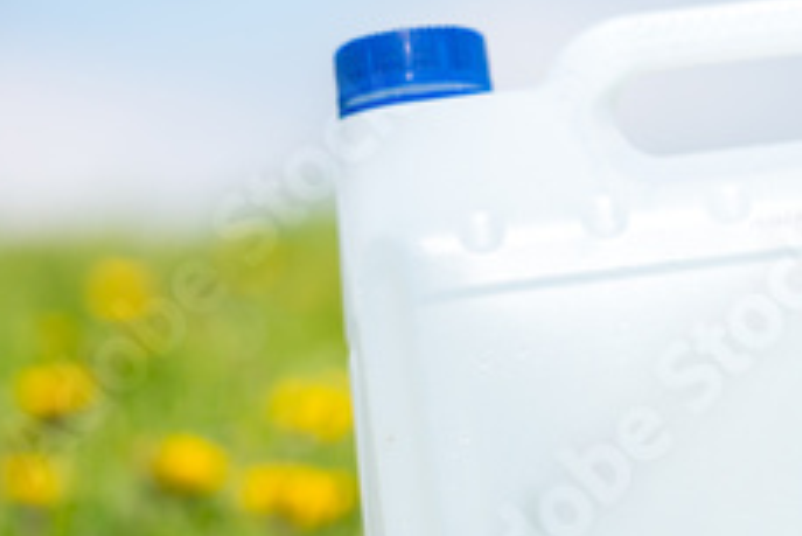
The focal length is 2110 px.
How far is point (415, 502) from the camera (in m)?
0.64
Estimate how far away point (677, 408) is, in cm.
64.8
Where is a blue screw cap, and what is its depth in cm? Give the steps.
Pixel: (411, 68)
Endpoints: (337, 78), (485, 57)
Size in the image = √((485 − 337)² + (78 − 57)²) = 149 px
True size ≈ 4.7 cm
Distance from the camera = focal length × true size ÷ size in the image = 2110 × 4.7 ÷ 149 = 66.6 cm
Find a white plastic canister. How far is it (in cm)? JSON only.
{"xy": [688, 443], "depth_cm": 65.0}
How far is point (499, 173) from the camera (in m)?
0.65
